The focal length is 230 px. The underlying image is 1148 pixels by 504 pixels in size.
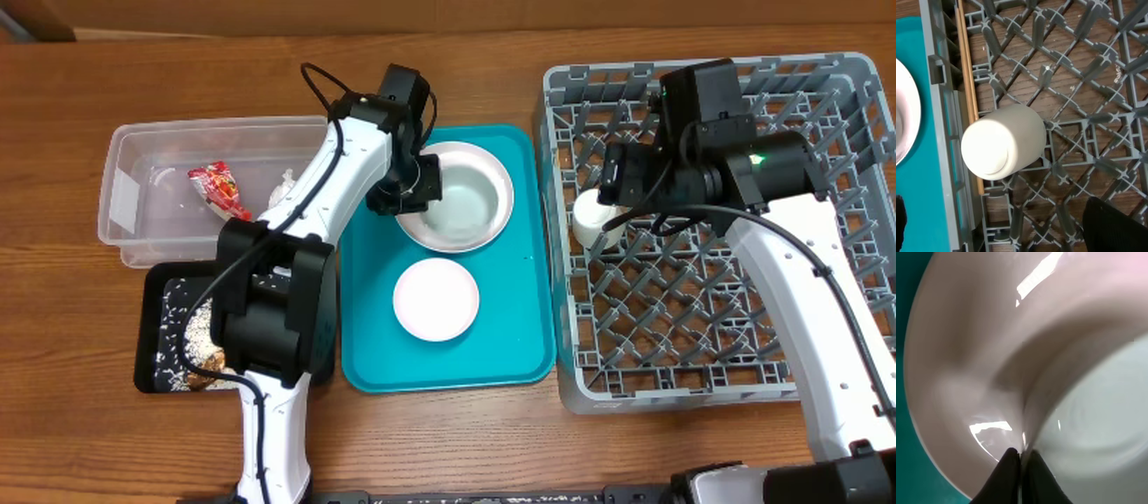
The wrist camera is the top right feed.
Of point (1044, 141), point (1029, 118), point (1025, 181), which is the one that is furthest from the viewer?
point (1025, 181)

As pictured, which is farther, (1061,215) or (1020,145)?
(1061,215)

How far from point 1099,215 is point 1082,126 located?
20.8 centimetres

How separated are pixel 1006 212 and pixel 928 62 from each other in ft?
0.692

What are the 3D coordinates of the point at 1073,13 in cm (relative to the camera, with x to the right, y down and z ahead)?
(6.4, -14.2, 29.6)

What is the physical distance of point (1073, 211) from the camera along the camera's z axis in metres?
0.297

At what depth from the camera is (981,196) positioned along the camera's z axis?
286 millimetres

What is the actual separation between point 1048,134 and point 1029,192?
0.079 metres

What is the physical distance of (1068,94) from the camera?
0.301 meters

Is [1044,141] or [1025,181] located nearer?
[1044,141]

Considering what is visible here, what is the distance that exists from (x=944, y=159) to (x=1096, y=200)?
0.507 feet

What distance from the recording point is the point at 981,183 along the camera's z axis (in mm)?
277

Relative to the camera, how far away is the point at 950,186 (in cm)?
20.7

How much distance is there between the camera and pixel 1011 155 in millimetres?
195

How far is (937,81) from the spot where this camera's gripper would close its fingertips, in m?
0.166

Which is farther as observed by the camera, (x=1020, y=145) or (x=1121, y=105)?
(x=1121, y=105)

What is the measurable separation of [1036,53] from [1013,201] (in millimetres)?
196

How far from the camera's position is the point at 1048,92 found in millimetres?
303

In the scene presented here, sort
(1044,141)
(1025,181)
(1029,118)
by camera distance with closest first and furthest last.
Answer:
(1029,118) < (1044,141) < (1025,181)

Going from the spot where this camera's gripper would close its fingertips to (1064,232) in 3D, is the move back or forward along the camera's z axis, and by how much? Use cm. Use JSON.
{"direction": "forward", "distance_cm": 12.6}

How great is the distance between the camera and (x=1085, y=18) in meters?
0.238

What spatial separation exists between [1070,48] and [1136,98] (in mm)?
98

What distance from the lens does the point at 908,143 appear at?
291 mm

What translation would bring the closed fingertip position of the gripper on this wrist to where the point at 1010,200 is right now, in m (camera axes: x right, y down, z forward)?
(-0.002, 0.062, 0.201)

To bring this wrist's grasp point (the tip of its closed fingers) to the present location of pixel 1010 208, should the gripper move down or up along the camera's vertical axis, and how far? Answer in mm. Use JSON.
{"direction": "down", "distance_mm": 71}

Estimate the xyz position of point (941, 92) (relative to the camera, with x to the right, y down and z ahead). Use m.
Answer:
(-0.079, -0.033, 0.213)

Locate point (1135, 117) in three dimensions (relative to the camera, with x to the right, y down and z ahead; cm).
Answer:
(13.1, -1.0, 28.4)
